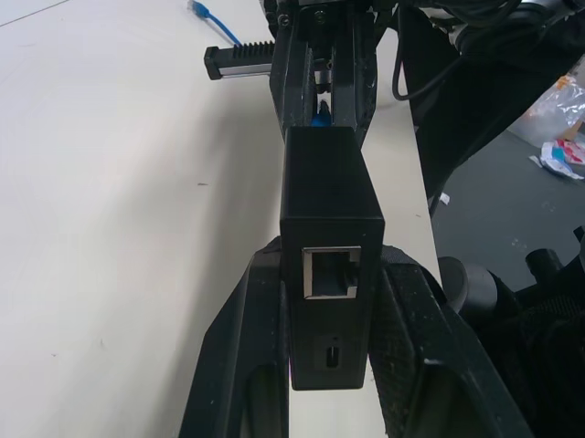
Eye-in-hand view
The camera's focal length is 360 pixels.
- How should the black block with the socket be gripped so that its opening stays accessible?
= By its sides, leaving the socket uncovered.
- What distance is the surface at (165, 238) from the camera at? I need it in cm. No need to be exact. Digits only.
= 19
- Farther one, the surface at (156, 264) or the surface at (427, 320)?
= surface at (156, 264)
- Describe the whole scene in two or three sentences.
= Black gripper fingers hold a dark rectangular block with a metal-framed socket above a white table. Beyond it is another black mechanical device, with a blue cable end lying on the table near it. To the right, black cables and equipment are visible above a grey floor, where there is some clear plastic packaging.
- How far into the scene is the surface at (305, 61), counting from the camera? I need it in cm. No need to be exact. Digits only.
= 14
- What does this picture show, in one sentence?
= A black gripper holds a black rectangular block with a square metal-framed socket over a white tabletop, with another black mechanical device beyond it.
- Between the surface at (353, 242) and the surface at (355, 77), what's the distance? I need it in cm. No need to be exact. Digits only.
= 8
